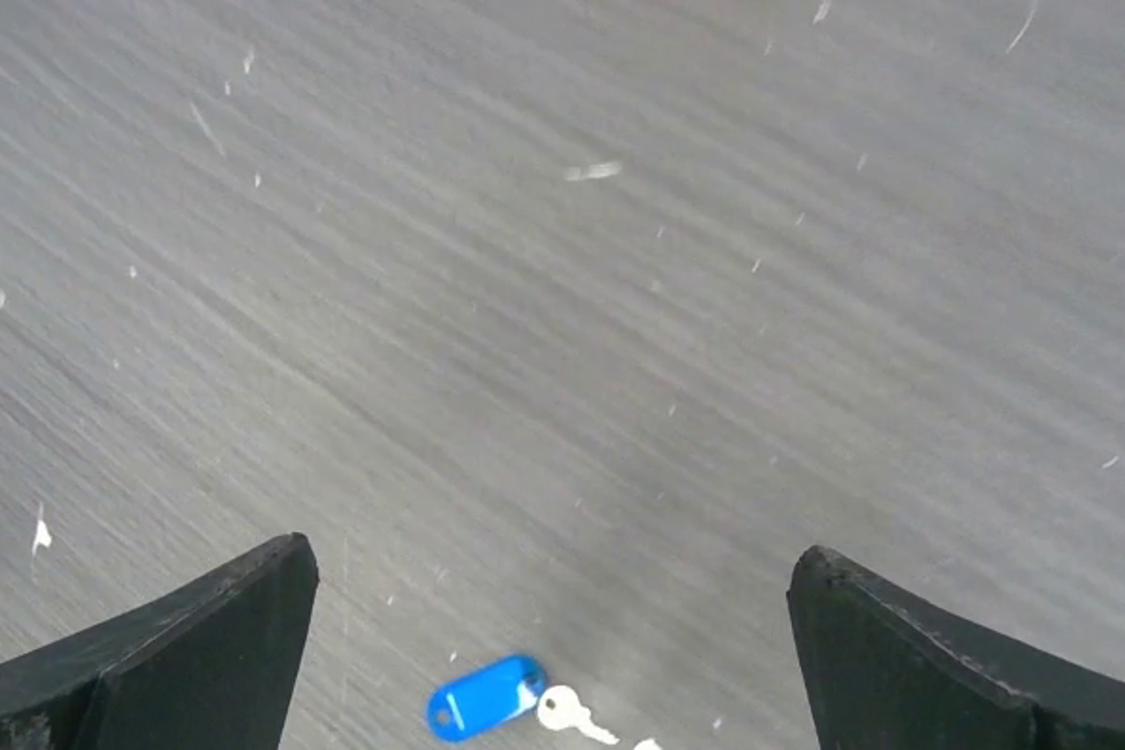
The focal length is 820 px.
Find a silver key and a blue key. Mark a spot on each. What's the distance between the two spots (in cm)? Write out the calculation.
Silver key: at (559, 711), depth ≈ 31.3 cm
Blue key: at (493, 696), depth ≈ 31.2 cm
Difference across the image ≈ 2.6 cm
Depth difference = 31.3 − 31.2 = 0.1 cm
Distance = √(difference across the image² + depth difference²) = √(2.6² + 0.1²) = 2.6 cm
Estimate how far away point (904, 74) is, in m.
0.350
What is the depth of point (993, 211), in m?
0.331
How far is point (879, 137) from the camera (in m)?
0.345
